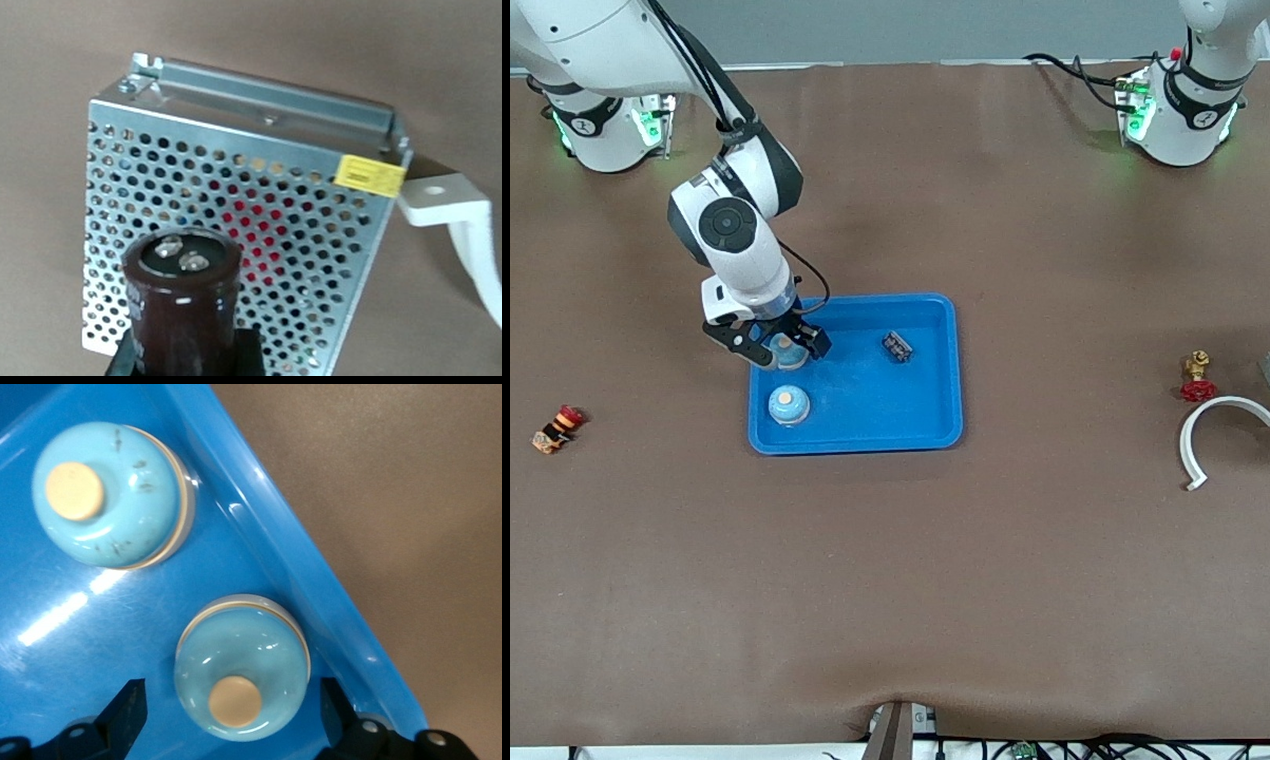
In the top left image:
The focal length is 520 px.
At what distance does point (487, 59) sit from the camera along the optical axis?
17.1 centimetres

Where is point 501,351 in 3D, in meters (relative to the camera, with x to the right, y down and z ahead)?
(0.106, 0.069, 0.223)

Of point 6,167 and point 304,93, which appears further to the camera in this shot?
point 6,167

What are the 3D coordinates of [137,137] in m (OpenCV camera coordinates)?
(-0.036, -0.016, 0.159)

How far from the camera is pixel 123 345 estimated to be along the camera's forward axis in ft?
0.478

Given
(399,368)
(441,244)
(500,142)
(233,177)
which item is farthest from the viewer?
(399,368)

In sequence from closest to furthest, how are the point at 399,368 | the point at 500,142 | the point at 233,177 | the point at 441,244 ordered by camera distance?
the point at 233,177 < the point at 500,142 < the point at 441,244 < the point at 399,368

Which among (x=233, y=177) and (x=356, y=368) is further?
(x=356, y=368)

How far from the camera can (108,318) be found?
0.199m

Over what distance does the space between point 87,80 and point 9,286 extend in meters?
0.121

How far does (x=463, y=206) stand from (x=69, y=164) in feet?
0.500

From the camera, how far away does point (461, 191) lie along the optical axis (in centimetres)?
17.7

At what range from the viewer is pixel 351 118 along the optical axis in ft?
0.568

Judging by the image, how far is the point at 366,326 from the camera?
0.228 m

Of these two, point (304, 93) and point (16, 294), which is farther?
point (16, 294)

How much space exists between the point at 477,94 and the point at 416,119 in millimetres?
21

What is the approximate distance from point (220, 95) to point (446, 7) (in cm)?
7.8

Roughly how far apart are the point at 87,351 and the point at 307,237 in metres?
0.156

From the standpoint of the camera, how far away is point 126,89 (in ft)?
0.545

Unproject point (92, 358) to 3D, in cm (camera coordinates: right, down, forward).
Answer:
(-8.3, 8.9, 26.4)

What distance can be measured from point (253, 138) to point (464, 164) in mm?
84

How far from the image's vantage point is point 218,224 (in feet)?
0.558

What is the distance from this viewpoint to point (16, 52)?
193mm
